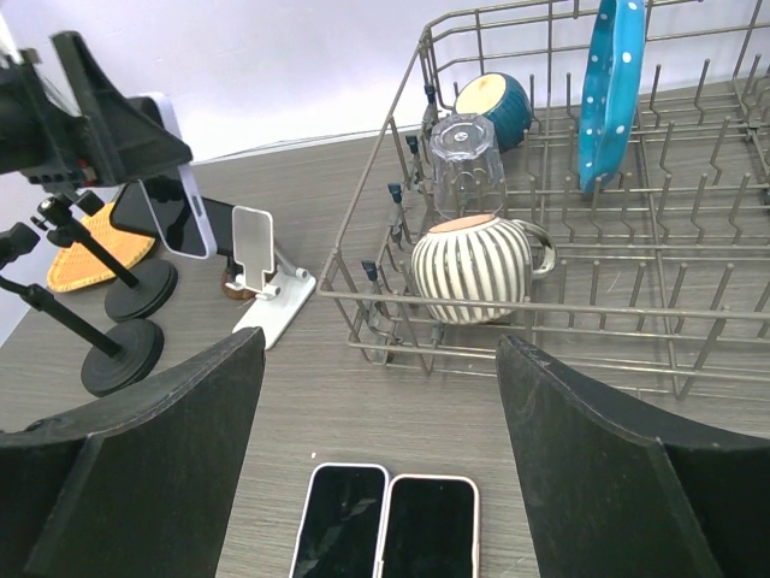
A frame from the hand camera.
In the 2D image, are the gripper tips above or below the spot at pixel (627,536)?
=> above
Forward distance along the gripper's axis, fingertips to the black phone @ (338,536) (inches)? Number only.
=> 0.3
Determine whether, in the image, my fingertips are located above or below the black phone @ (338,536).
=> above
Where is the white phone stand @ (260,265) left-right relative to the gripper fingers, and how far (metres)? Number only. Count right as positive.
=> -0.139
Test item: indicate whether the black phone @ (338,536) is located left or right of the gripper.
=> left
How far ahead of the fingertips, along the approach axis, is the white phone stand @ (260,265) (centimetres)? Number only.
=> 27.3
